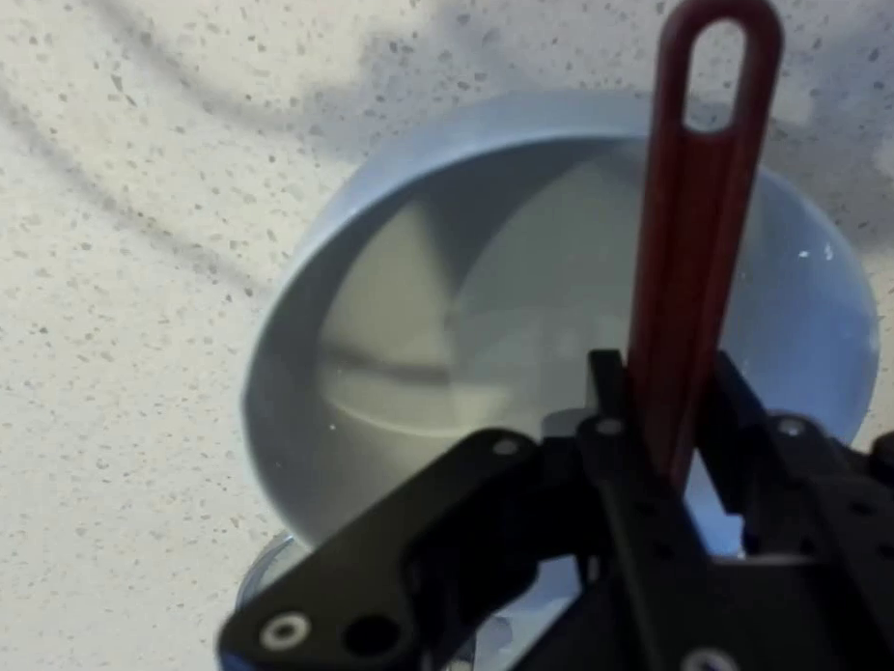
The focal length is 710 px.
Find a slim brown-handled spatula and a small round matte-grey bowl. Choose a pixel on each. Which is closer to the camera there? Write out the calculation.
Slim brown-handled spatula: at (693, 246), depth ≈ 13.7 cm
Small round matte-grey bowl: at (522, 286), depth ≈ 24.5 cm
Comparison: 13.7 < 24.5
Answer: slim brown-handled spatula
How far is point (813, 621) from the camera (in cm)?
8.6
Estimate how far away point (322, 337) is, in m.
0.233
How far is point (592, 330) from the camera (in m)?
0.260
